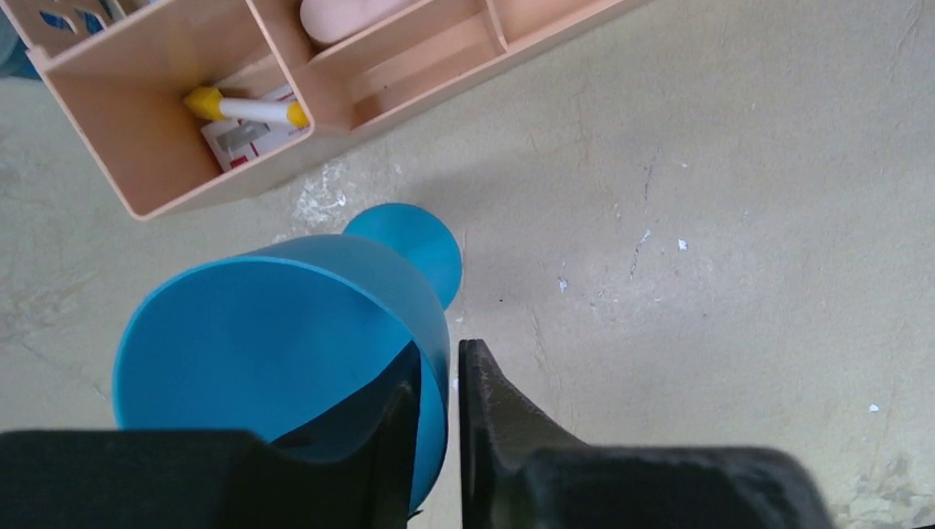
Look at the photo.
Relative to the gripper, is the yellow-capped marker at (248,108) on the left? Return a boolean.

True

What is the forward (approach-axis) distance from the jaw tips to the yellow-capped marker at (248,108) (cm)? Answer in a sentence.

Measured along the approach axis, the fingertips are short of the yellow-capped marker at (248,108) by 11 cm.

